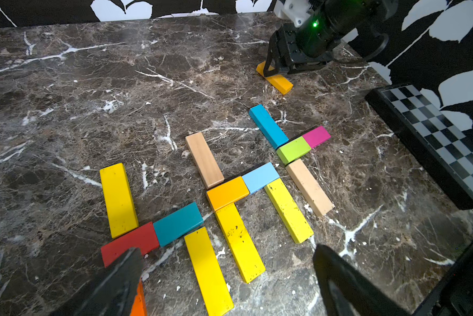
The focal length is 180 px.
> Give the two-axis move, ignoring depth, that centers the gripper on the orange block @ (138, 306).
9 cm to the left and 14 cm down
> camera to the light blue block @ (264, 175) distance pls
29 cm
> Determine whether the light blue block @ (264, 175) is positioned to the right of the gripper in the frame.
yes
